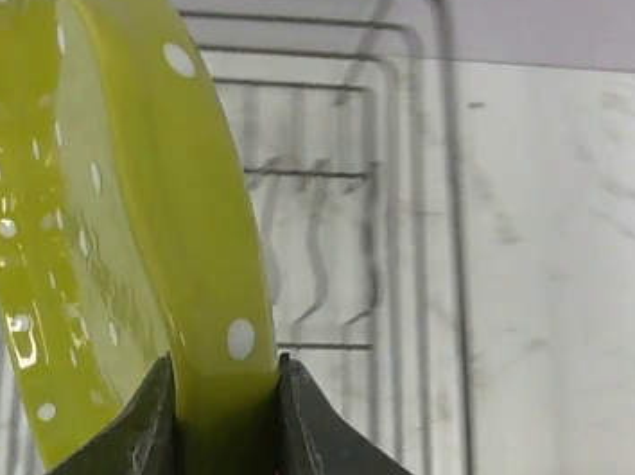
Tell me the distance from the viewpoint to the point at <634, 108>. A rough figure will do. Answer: Around 21 in.
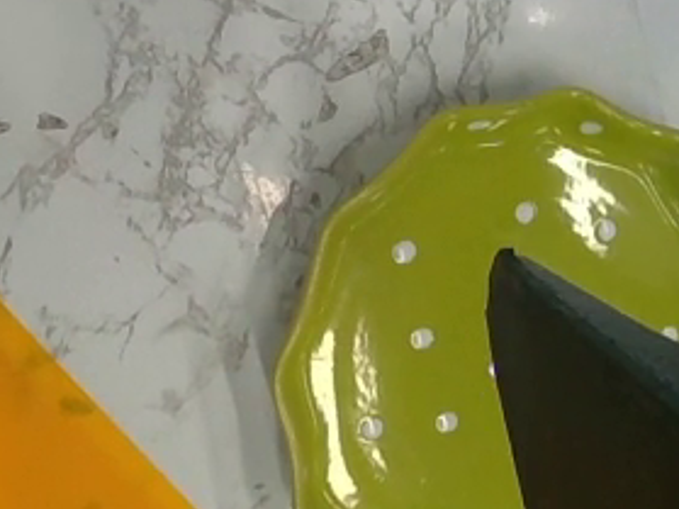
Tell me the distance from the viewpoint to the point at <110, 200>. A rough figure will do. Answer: Around 12 in.
